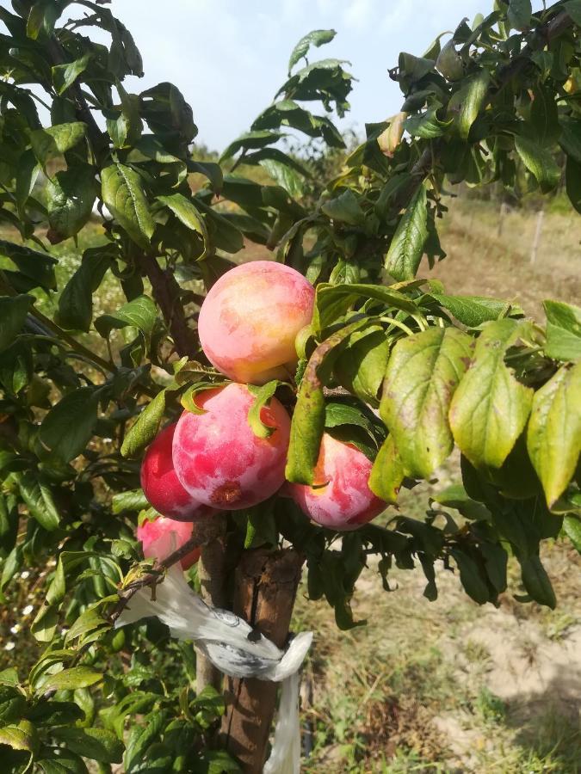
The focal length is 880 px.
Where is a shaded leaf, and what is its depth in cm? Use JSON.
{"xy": [424, 396], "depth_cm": 31.0}
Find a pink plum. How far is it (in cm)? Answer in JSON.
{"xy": [231, 450], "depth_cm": 40.5}
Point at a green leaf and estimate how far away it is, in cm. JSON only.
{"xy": [311, 412], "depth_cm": 34.3}
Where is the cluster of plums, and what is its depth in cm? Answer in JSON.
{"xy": [225, 431], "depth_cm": 40.4}
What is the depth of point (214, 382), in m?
0.421
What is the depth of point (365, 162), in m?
0.571
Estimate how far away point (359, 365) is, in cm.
34.7
